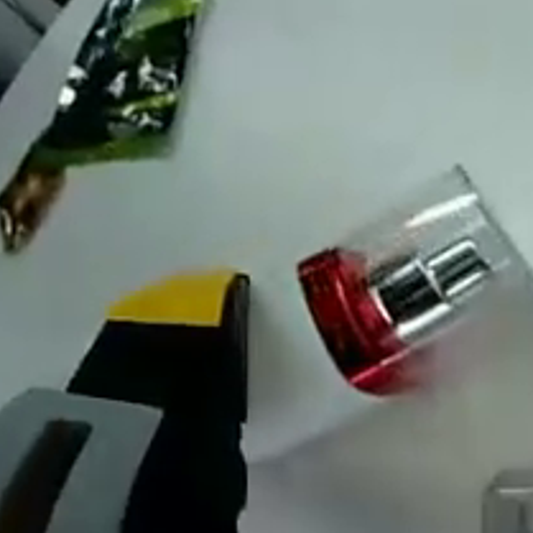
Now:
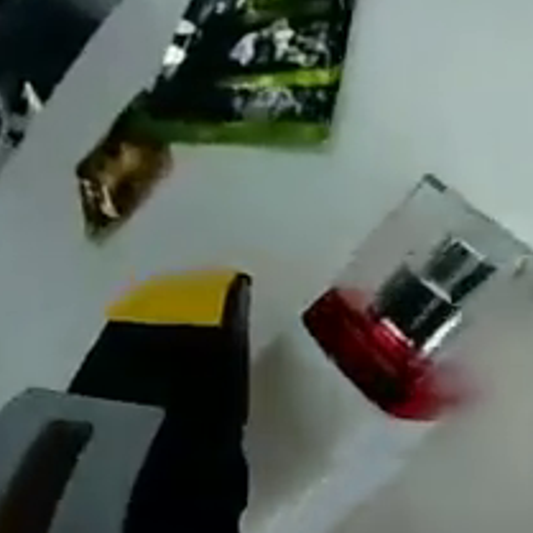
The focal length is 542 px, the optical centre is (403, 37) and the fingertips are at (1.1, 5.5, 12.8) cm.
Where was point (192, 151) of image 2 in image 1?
[81, 171]
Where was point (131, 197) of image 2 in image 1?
[35, 216]
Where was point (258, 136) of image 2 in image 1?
[126, 152]
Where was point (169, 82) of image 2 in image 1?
[64, 118]
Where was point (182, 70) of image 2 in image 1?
[73, 107]
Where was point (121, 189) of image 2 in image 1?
[27, 211]
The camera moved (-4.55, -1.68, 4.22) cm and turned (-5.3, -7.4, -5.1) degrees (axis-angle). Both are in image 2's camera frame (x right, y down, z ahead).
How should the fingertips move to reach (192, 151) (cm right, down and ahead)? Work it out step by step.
Same point in image 1: (81, 171)
Lens distortion: too large to triangulate
Depth by eye ≈ 21.1 cm
Right of the camera ≈ -8.8 cm
Down from the camera ≈ 4.8 cm
From the fingertips = (right, down, depth) - fingertips = (-8.8, 4.8, 21.1) - (1.1, 5.5, 12.8) = (-9.9, -0.7, 8.3) cm
Between the fingers? no
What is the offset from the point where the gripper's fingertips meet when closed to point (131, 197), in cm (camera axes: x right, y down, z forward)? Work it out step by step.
Same point in image 1: (35, 216)
Lens distortion: too large to triangulate
Depth by eye ≈ 21.2 cm
Right of the camera ≈ -12.1 cm
Down from the camera ≈ 7.1 cm
From the fingertips = (right, down, depth) - fingertips = (-12.1, 7.1, 21.2) - (1.1, 5.5, 12.8) = (-13.2, 1.6, 8.4) cm
Between the fingers? no
